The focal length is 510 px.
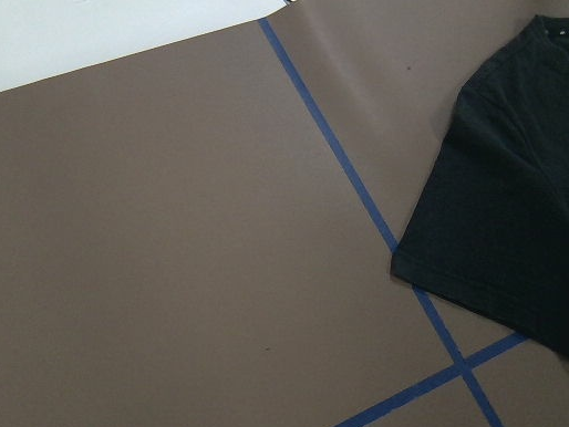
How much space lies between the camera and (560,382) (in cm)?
44.2

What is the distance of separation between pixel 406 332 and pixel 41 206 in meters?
0.333

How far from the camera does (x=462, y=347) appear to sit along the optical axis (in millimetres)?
442

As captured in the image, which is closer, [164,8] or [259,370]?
[259,370]

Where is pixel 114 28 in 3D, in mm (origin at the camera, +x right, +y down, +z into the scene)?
(-216, -236, 654)

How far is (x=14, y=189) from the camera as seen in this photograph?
1.451ft

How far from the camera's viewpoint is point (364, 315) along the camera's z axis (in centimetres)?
44.1

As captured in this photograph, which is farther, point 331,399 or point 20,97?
point 20,97

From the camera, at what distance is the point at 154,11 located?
0.674 meters

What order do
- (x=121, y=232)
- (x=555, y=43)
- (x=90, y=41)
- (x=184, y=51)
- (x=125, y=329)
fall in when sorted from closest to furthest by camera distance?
1. (x=125, y=329)
2. (x=121, y=232)
3. (x=184, y=51)
4. (x=555, y=43)
5. (x=90, y=41)

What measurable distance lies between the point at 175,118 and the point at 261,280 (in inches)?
7.10

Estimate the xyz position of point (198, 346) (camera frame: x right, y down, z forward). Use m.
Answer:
(-0.069, 0.108, 0.410)

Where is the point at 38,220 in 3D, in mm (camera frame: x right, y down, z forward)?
(-212, 6, 434)

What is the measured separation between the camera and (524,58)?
58.4 cm

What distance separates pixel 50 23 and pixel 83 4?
0.166 ft

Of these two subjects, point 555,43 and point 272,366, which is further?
point 555,43

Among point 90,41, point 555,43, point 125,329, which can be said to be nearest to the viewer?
point 125,329

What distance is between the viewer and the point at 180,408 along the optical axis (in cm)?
38.9

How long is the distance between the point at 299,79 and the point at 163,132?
0.495 feet

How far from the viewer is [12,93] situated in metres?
0.481

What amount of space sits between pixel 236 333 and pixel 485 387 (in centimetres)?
21.1

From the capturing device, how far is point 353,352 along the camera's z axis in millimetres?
427

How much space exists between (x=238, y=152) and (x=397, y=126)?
164mm
